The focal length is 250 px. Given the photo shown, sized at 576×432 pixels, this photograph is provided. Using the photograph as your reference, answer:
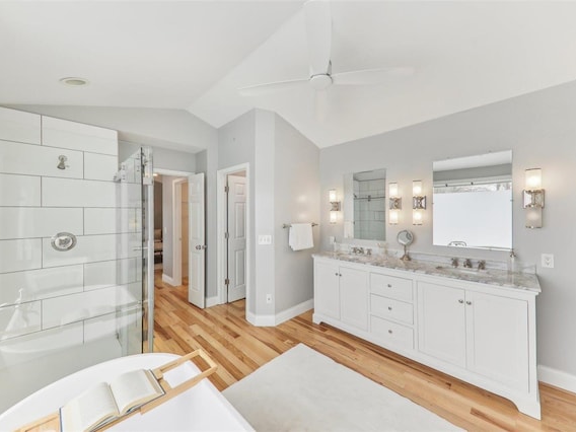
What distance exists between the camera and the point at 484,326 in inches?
75.9

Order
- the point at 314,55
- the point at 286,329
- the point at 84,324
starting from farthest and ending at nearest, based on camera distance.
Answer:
the point at 286,329, the point at 84,324, the point at 314,55

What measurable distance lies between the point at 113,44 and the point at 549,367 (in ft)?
13.5

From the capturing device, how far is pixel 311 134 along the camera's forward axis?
352cm

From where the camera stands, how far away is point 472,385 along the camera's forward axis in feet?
6.61

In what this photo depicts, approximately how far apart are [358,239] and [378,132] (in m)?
1.40

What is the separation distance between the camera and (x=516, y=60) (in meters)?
1.89

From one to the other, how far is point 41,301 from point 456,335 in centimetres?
352

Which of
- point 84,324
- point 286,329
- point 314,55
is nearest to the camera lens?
point 314,55

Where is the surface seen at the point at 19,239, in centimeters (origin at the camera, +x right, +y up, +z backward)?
(-222, -20, -211)

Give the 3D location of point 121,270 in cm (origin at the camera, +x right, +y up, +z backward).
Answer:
(-170, -55, -258)

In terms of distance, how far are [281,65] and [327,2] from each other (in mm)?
1177

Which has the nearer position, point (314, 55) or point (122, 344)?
point (314, 55)

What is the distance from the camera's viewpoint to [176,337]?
288cm

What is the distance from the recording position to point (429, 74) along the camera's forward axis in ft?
7.17

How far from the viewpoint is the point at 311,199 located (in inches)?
146

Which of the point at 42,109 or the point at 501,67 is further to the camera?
the point at 42,109

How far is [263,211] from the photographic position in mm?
3184

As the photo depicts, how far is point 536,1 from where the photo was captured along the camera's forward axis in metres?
1.48

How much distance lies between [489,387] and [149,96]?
4101mm

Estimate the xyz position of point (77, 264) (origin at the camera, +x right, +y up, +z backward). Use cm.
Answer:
(-195, -45, -235)

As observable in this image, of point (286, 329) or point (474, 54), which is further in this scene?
point (286, 329)

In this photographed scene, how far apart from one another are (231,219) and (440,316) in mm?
2899
